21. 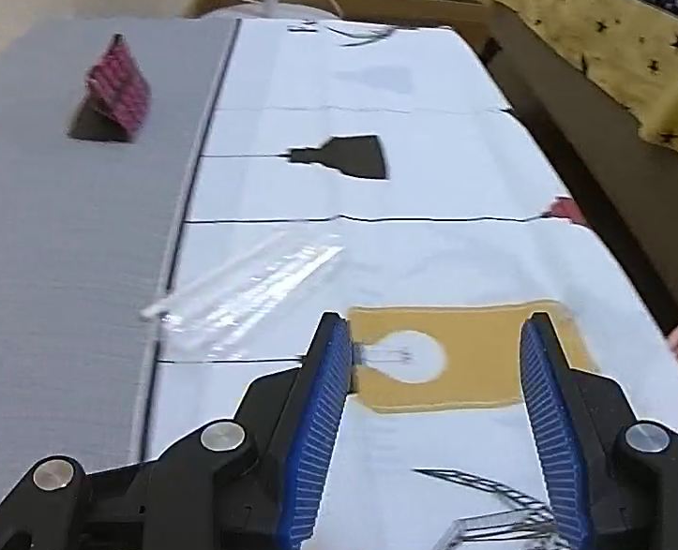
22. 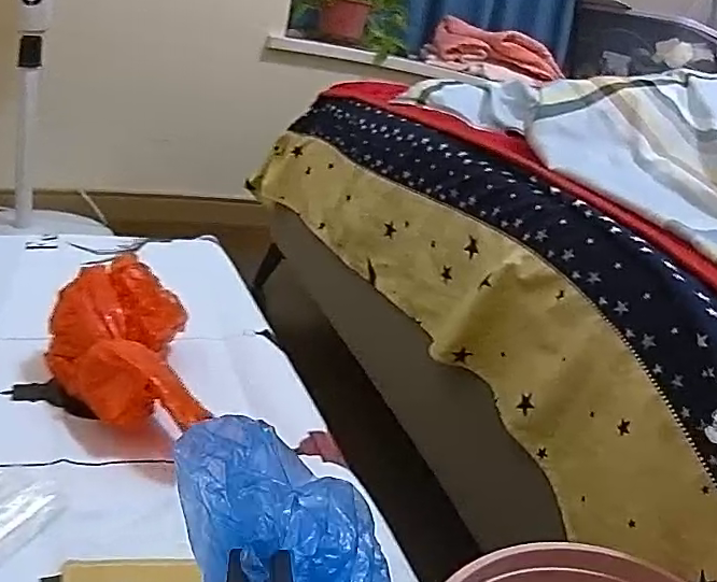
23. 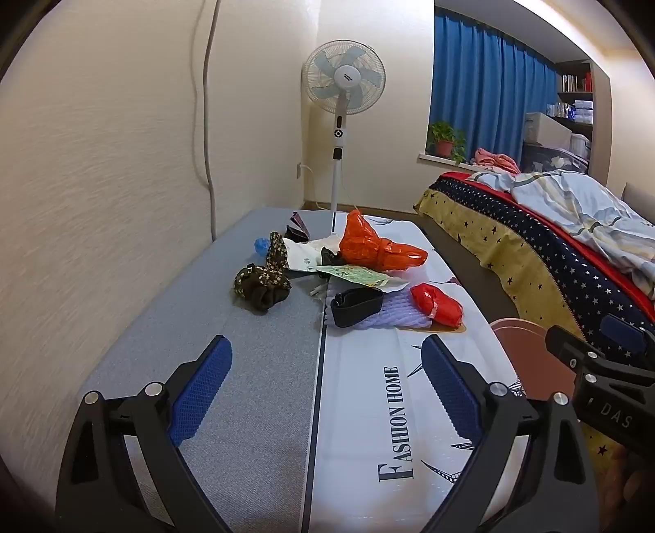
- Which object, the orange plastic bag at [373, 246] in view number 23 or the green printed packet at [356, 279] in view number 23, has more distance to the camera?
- The orange plastic bag
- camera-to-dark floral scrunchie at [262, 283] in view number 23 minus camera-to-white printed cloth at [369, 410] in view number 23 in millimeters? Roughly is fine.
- 119 millimeters
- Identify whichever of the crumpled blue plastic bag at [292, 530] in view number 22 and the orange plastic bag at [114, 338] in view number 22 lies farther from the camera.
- The orange plastic bag
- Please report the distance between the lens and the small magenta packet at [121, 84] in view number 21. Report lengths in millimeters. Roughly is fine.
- 366 millimeters
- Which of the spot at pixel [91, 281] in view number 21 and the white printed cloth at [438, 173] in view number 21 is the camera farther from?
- The white printed cloth at [438, 173] in view number 21
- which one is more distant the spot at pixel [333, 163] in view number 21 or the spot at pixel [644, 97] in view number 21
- The spot at pixel [644, 97] in view number 21
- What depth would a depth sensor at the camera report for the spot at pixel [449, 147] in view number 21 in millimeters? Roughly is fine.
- 386 millimeters
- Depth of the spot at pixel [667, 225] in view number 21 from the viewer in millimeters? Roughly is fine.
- 564 millimeters
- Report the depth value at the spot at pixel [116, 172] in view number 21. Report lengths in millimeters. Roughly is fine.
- 343 millimeters
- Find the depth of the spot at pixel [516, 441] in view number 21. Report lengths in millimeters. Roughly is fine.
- 218 millimeters
